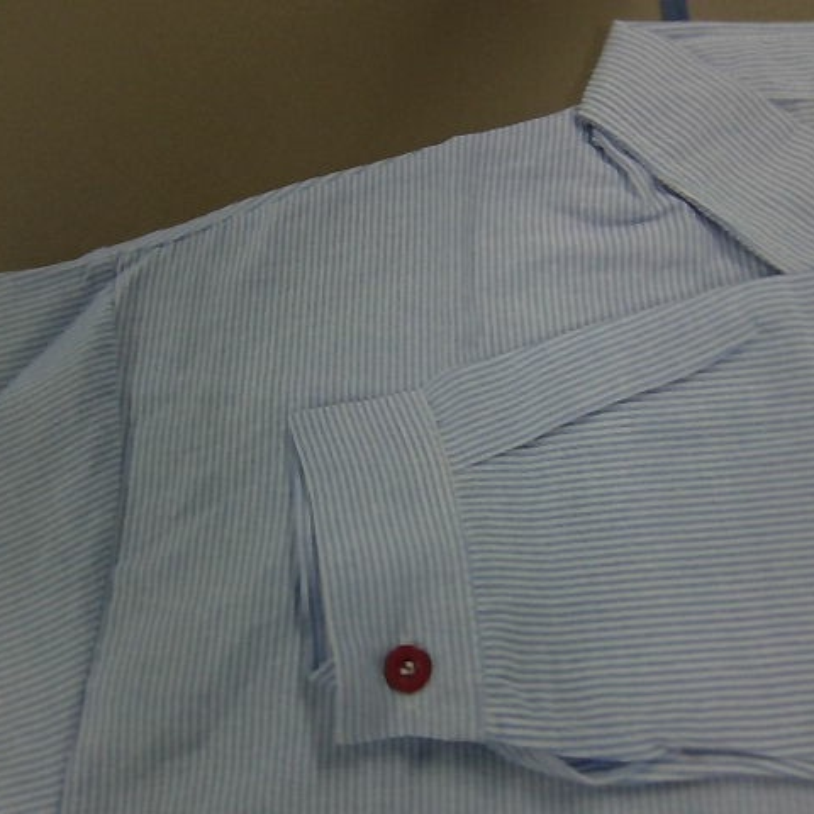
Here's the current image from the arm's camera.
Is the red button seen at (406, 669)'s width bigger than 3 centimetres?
nope
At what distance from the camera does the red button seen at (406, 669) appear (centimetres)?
approximately 22.1 centimetres
